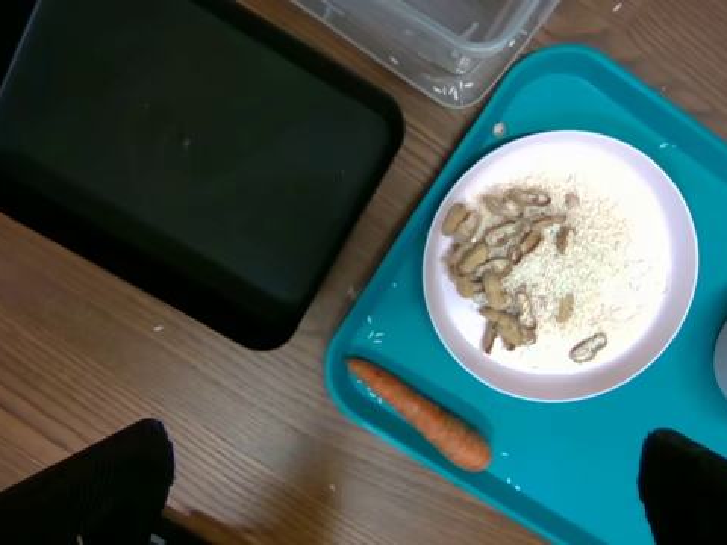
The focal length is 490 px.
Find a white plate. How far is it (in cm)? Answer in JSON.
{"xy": [562, 149], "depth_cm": 33.3}
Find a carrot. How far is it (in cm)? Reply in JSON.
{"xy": [455, 438], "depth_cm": 35.0}
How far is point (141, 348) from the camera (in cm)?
36.5
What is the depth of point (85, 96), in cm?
33.3
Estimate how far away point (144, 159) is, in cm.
34.0
